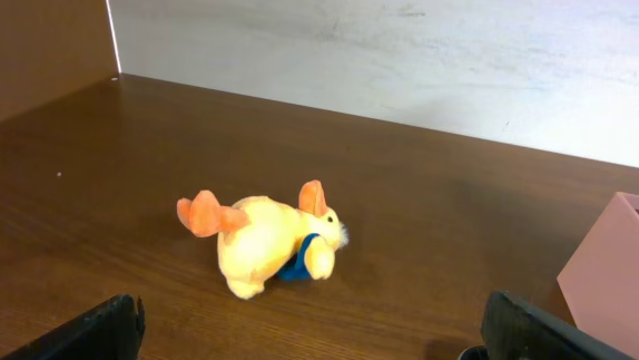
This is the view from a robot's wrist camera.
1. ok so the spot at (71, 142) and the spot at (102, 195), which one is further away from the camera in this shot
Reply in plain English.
The spot at (71, 142) is further.
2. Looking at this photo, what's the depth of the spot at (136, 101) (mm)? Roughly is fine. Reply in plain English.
I'd say 596 mm.
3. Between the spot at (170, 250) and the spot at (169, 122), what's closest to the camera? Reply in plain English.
The spot at (170, 250) is closer to the camera.
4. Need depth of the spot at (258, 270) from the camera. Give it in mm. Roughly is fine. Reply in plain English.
275 mm, roughly.
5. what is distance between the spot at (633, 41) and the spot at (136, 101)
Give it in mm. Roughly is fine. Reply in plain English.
It's about 736 mm.
